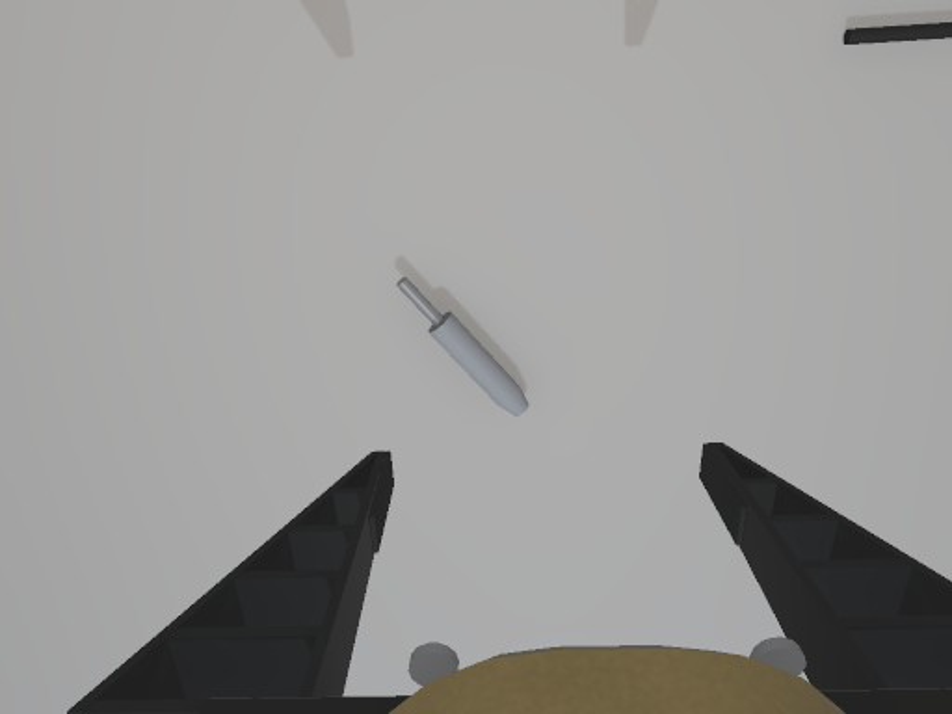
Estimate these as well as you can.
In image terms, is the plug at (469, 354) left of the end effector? yes
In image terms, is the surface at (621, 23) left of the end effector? no
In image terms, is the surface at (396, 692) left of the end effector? yes
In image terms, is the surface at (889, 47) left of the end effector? no
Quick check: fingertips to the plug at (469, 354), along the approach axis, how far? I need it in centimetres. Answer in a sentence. In the gripper's forward direction, the gap from the tips to the plug at (469, 354) measures 7.0 cm.
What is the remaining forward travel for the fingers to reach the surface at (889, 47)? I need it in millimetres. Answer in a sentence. In the gripper's forward direction, the gap from the tips to the surface at (889, 47) measures 76 mm.
